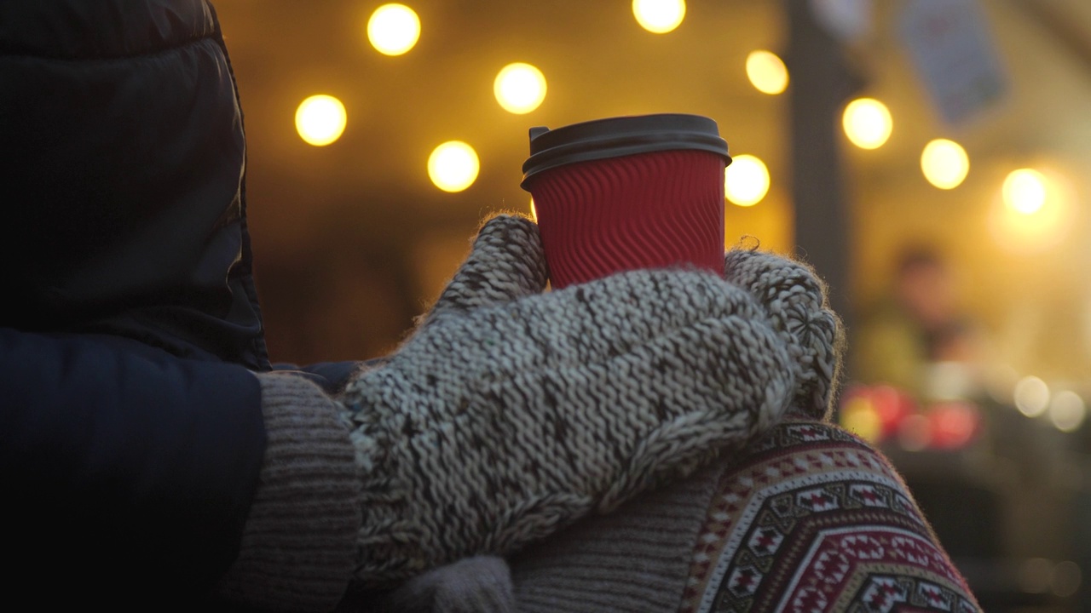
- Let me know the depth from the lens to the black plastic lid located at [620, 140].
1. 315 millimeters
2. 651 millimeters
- 2
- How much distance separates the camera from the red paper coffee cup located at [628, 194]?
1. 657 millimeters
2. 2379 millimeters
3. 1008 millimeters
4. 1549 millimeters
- 1
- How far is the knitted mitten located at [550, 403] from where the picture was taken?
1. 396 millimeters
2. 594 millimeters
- 2
